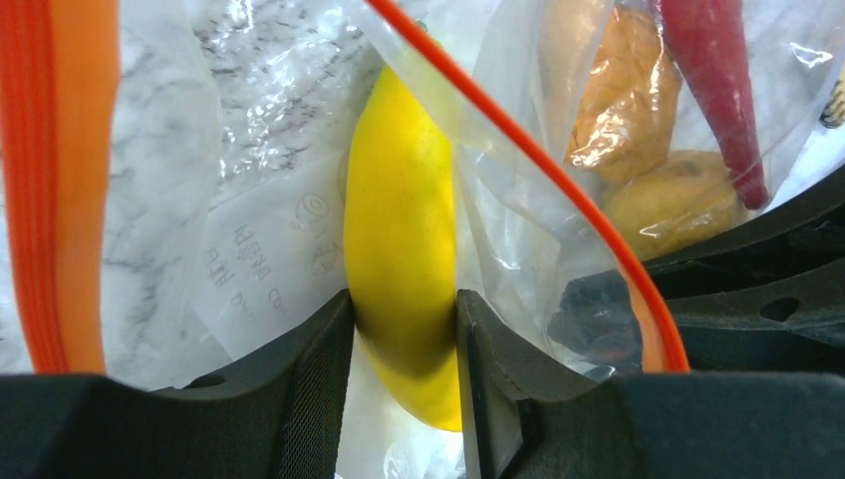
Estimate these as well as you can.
Follow the gripper's pointing line: does it get within 2 cm of the yellow banana? Answer: no
Looking at this photo, what's the depth of the yellow banana in cm? Answer in a sentence. Answer: In this image, the depth of the yellow banana is roughly 12.3 cm.
